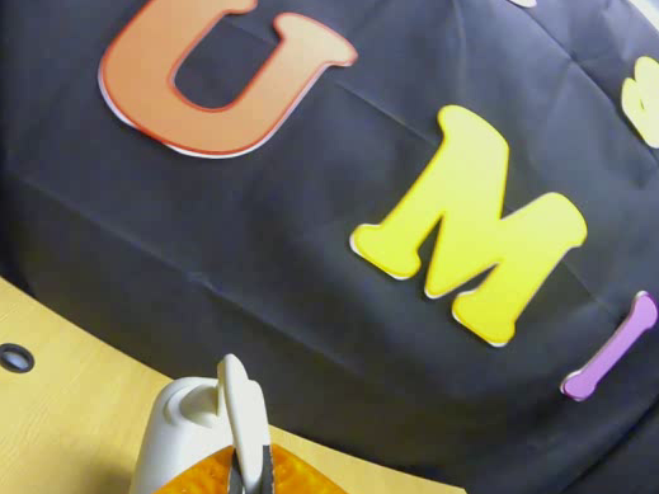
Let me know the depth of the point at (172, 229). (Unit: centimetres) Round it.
49 cm.
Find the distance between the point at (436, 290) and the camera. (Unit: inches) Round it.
23 in.
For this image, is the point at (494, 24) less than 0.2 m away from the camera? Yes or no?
No.
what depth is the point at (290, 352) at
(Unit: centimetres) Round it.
56 cm.
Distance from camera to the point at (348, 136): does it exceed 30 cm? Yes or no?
Yes.
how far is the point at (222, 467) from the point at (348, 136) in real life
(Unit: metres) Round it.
0.48 m.
